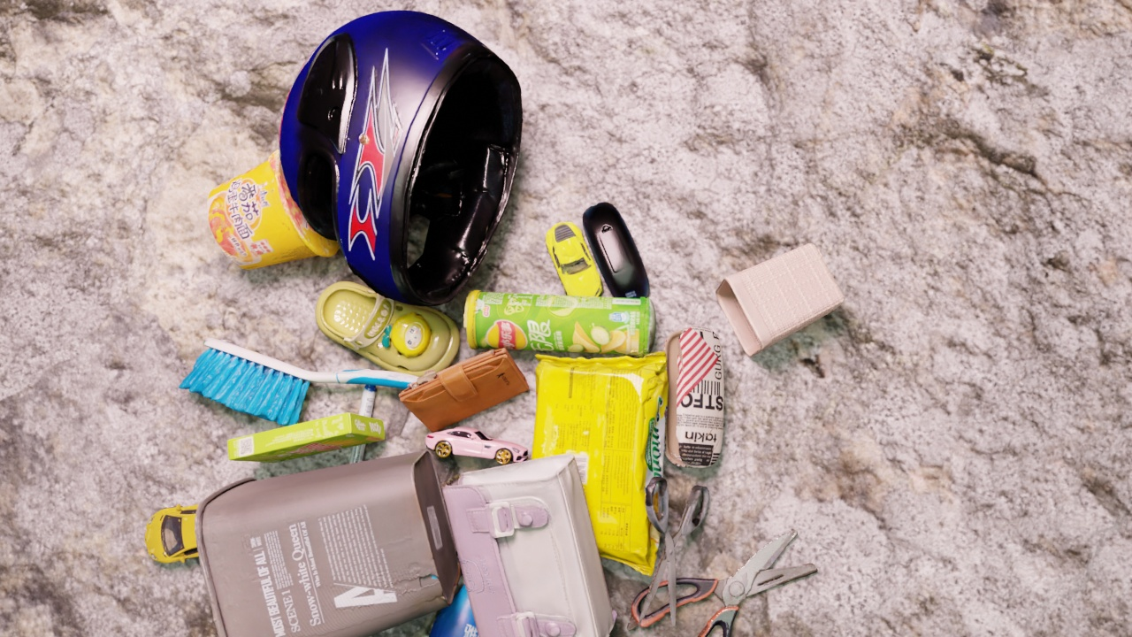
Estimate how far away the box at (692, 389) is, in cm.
94.9
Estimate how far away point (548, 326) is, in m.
0.92
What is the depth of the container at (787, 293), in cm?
93.3
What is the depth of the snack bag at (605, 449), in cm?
92.1
